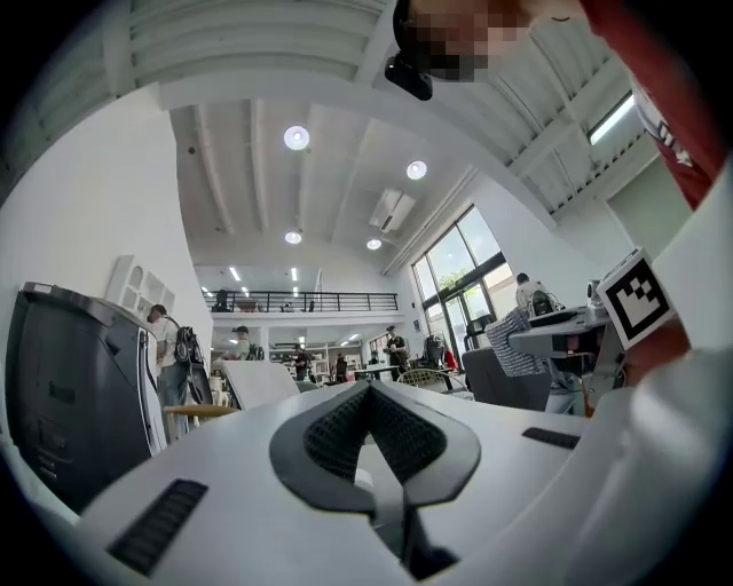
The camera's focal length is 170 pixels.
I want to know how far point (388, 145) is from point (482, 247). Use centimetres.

368.0cm.

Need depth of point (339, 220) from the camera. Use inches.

236.4in.

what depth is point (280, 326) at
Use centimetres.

520.7cm.

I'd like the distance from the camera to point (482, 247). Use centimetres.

393.8cm.

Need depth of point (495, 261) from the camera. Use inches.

142.5in.

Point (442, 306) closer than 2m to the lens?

No.

